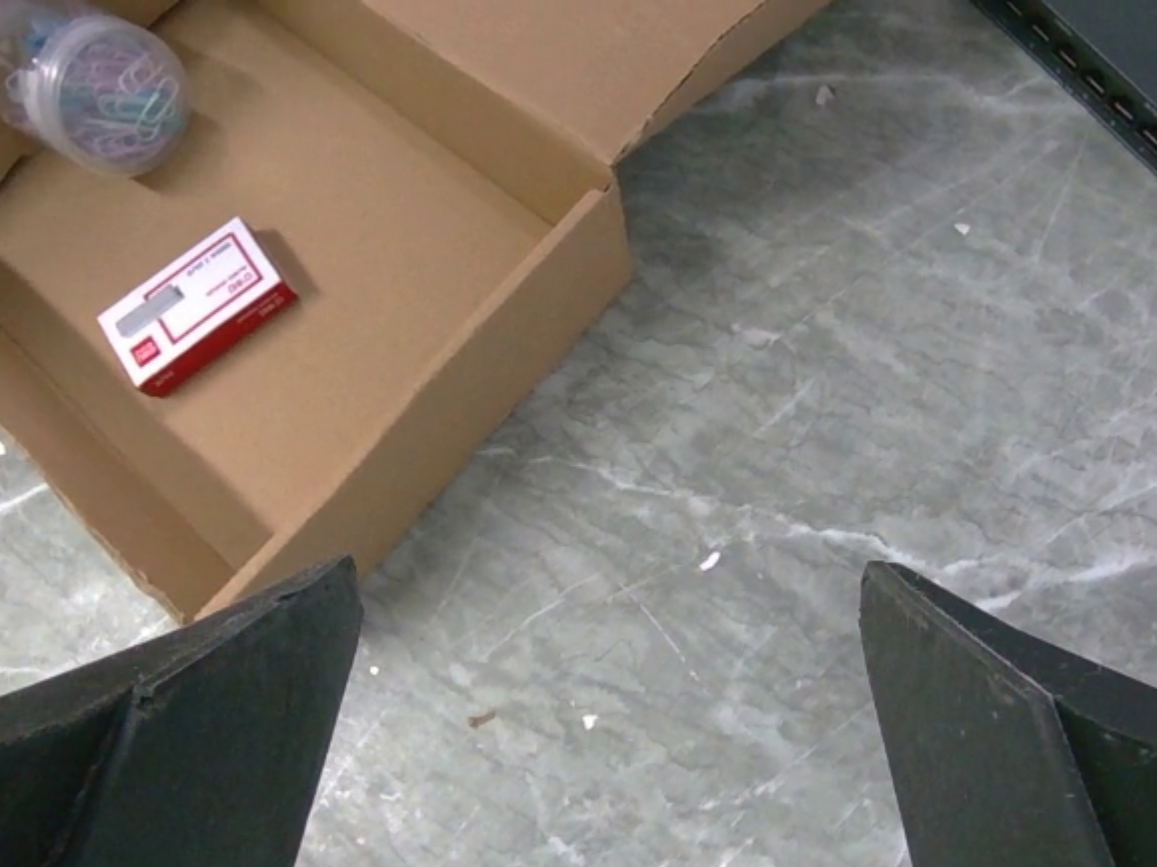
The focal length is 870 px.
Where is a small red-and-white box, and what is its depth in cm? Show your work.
Pixel: (211, 299)
Edge pixels: (122, 363), (267, 256)
Apparent size = sqrt((267 - 122)^2 + (363 - 256)^2) = 180 px
Real size ≈ 6.9 cm
Distance from the camera = focal length * real size / apparent size = 870 * 6.9 / 180 = 33.4 cm
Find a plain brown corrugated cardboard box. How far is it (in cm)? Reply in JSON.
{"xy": [411, 135], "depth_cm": 35.6}
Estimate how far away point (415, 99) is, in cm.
33.9
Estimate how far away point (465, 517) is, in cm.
31.6
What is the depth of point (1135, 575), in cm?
28.3
